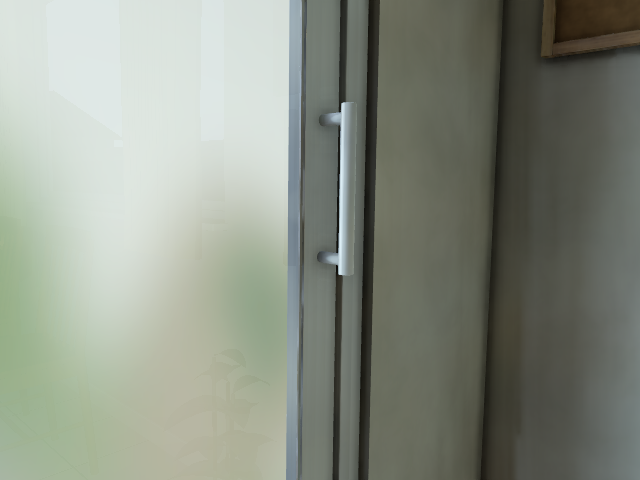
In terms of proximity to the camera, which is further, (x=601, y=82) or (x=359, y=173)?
(x=601, y=82)

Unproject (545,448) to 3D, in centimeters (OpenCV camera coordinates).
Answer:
(45.3, 41.9, 109.4)

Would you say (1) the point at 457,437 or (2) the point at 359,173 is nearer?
(2) the point at 359,173

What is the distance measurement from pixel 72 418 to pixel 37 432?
0.132ft

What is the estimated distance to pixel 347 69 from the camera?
2.636 feet

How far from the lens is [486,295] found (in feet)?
3.759

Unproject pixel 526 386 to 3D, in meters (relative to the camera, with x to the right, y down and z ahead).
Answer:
(0.422, 0.299, 1.112)

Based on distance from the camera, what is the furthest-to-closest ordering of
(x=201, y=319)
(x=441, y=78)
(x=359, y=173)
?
(x=441, y=78) → (x=359, y=173) → (x=201, y=319)

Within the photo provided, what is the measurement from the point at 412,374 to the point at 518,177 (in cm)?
45.2

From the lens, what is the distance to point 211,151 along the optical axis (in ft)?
2.523

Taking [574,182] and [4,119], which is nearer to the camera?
[4,119]

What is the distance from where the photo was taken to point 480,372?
1156mm

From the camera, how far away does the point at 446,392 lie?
1057 mm

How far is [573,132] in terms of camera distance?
3.331ft

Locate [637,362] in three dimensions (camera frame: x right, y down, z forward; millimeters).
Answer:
(564, 218, 968)

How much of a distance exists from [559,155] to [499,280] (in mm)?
277

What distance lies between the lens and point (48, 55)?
60.3 cm

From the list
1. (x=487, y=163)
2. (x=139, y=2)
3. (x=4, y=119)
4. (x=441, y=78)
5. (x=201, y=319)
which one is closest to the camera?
(x=4, y=119)

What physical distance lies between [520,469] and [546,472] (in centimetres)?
5.5

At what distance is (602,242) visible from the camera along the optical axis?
994 mm

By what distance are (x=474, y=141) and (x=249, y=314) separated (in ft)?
1.810

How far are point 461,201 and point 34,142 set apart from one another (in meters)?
0.730

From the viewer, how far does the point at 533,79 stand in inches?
41.72
